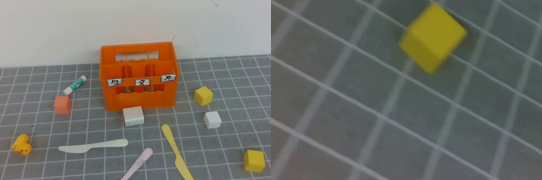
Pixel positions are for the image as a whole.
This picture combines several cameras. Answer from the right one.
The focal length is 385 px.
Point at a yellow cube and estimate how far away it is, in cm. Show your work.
Position in the image: (432, 36)
Endpoints: (412, 59), (451, 16)
Size in the image = sqrt((451 - 412)^2 + (59 - 16)^2) = 58 px
Physical size ≈ 4.7 cm
Distance from the camera = focal length * physical size / size in the image = 385 * 4.7 / 58 = 31.2 cm
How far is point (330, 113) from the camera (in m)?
0.28
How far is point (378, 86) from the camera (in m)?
0.30
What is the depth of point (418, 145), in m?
0.30
